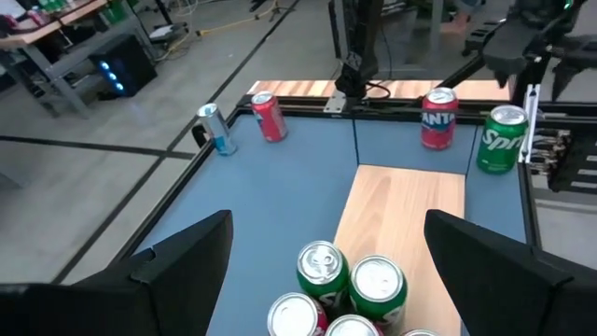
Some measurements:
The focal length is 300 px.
the surface at (34, 21) to the surface at (263, 72) dist:
2.13 m
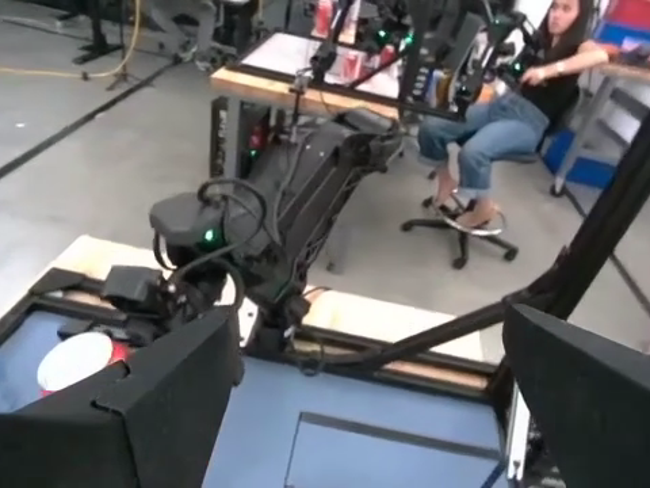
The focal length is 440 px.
the surface at (54, 279) to the surface at (257, 255) dist:
0.44 m
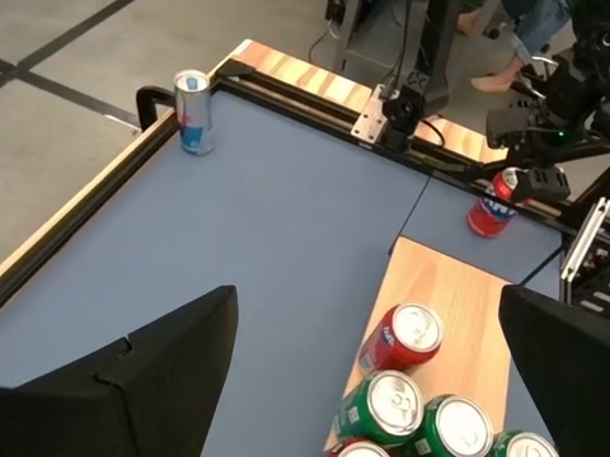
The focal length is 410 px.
the surface at (258, 290) to the surface at (170, 259) dist:
0.13 m
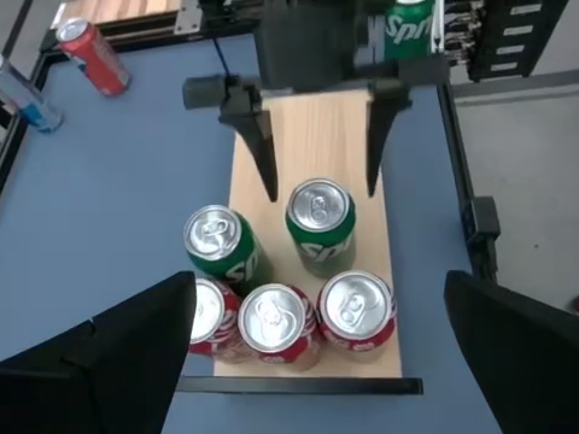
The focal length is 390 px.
the surface at (86, 122) to the surface at (343, 100) dist:
0.46 m
